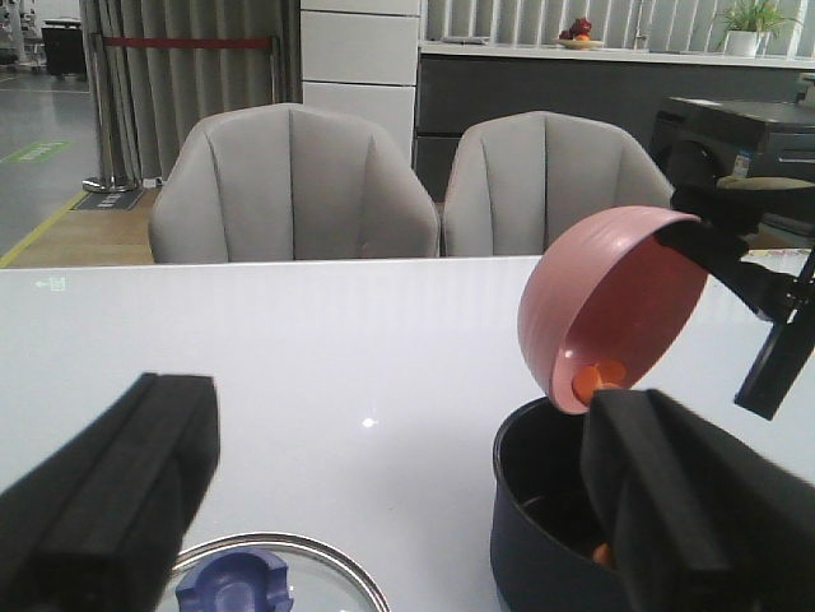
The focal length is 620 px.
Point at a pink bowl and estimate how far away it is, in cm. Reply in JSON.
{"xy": [609, 293], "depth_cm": 40.1}
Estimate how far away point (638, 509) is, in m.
0.082
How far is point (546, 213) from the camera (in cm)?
125.3
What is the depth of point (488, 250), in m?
1.198
